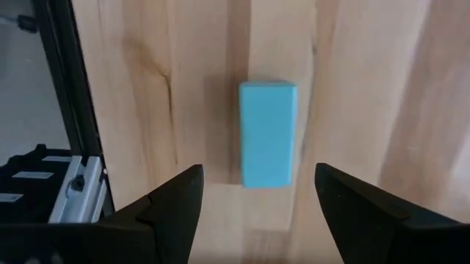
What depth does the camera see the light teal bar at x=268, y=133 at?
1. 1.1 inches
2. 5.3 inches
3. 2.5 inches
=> 2.
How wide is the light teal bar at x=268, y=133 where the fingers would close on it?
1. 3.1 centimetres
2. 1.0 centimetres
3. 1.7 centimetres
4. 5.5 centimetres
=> 1.
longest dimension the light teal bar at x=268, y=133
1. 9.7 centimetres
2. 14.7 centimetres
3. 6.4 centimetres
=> 3.
